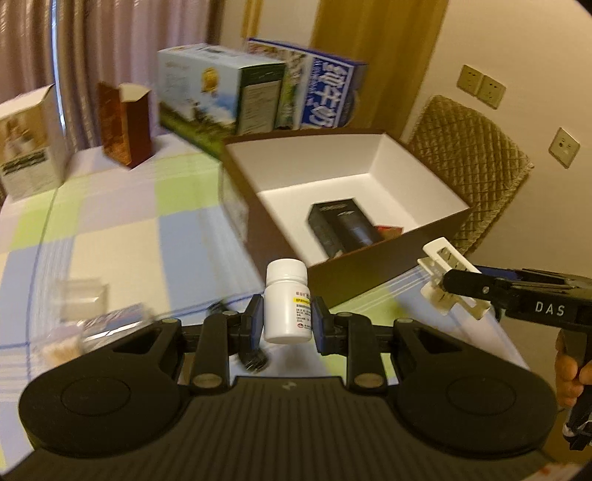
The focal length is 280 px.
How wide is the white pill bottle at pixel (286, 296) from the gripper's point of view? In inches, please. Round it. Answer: Around 1 inch, I'd say.
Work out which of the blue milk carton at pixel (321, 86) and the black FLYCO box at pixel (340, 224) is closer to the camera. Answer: The black FLYCO box is the nearer one.
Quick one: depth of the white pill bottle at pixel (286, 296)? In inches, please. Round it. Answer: 6 inches, roughly.
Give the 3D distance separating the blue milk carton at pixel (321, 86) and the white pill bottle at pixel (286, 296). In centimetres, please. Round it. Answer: My estimate is 53 centimetres.
